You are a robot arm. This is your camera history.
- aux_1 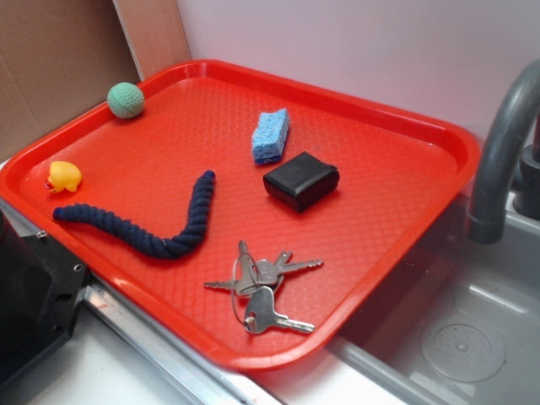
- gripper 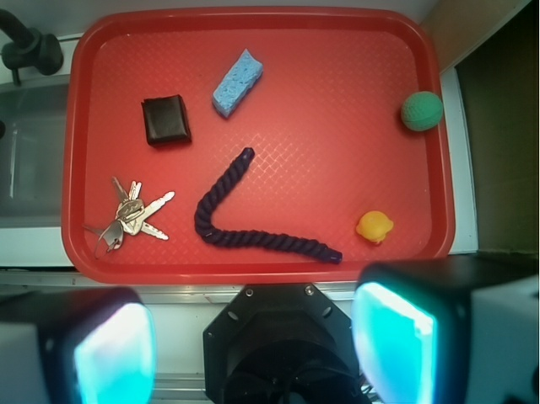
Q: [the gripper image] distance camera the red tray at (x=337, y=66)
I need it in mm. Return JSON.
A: {"result_mm": 310}
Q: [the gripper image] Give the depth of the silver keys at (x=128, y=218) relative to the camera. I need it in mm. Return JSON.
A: {"result_mm": 289}
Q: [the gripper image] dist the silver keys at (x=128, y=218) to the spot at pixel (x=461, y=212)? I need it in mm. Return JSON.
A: {"result_mm": 368}
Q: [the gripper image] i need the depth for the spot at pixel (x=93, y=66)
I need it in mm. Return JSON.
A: {"result_mm": 308}
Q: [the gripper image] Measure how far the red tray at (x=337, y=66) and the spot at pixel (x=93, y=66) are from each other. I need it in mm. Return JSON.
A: {"result_mm": 282}
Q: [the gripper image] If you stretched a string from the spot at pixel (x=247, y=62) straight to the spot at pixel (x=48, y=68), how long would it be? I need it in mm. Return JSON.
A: {"result_mm": 237}
